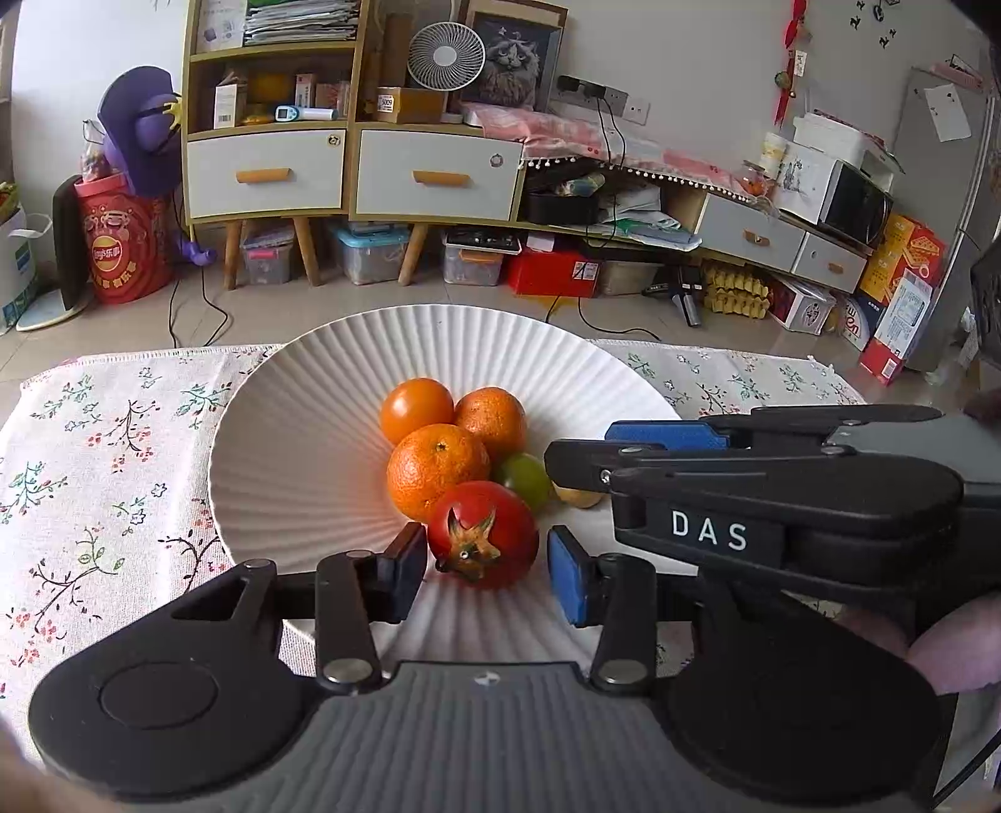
Can you tell how far the red tomato seen at (481,529) is from the camera? Give it in centimeters. Number only. 14.3
Can you tell how far the green fruit seen at (523,473) is from the camera? Give it in centimeters. Number only. 19.5
Can you tell how far the white ribbed plate seen at (300,449) is from the camera? Give it in centimeters. Number only. 19.1
Give your best guess for how wide the red tomato seen at (481,529) is. Give it in centimeters. Number only. 3.7
Any idea how far the red tomato seen at (481,529) is from the green fruit seen at (523,473)? Give it in centimeters. Number only. 5.7
